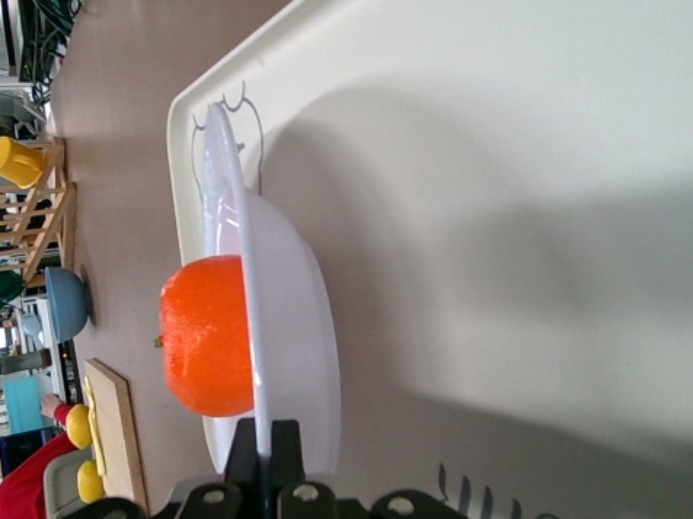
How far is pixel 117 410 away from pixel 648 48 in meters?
0.77

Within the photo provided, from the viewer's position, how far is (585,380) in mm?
151

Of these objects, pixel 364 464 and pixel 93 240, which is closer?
pixel 364 464

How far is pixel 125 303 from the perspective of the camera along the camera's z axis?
677mm

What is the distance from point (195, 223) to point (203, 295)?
18.7 centimetres

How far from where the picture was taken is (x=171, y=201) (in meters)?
0.46

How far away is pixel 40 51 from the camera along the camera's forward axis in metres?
0.96

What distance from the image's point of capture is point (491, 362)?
17.9 centimetres

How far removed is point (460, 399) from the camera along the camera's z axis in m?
0.19

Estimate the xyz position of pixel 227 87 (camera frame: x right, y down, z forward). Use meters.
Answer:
(-0.068, -0.099, 0.317)

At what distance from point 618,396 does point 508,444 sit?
0.145 ft

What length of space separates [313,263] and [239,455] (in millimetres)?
70

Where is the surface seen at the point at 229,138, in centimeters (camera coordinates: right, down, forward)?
(-4.0, -4.1, 18.8)

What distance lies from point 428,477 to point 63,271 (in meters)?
0.90

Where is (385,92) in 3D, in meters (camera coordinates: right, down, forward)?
(0.014, -0.060, 0.203)

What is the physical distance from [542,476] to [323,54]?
0.17 meters

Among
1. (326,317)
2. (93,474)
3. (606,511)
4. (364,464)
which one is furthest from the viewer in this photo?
(93,474)

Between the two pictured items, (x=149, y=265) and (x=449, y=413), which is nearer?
(x=449, y=413)

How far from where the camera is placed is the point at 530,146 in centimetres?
15.4

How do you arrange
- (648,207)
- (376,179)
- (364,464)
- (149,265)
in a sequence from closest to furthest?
(648,207) → (376,179) → (364,464) → (149,265)

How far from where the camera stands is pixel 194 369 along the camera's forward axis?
202 mm

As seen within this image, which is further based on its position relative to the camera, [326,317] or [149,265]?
[149,265]

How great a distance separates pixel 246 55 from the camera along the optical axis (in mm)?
277
